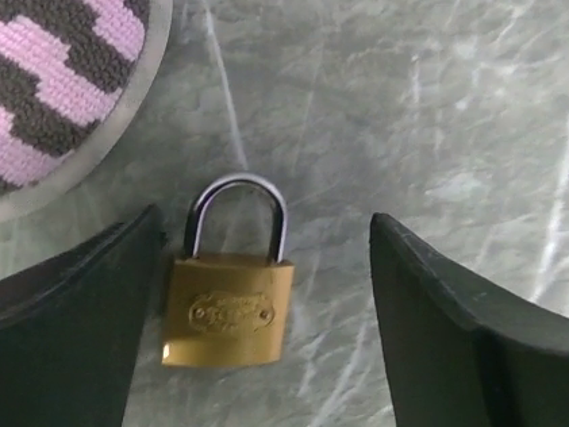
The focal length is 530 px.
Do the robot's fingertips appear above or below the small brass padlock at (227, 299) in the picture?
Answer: above
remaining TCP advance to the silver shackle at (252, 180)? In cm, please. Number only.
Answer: 1.7
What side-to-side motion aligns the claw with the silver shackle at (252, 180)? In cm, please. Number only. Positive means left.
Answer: 0.4
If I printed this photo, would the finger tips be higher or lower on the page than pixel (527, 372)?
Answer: higher
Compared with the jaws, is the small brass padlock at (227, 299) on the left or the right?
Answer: left
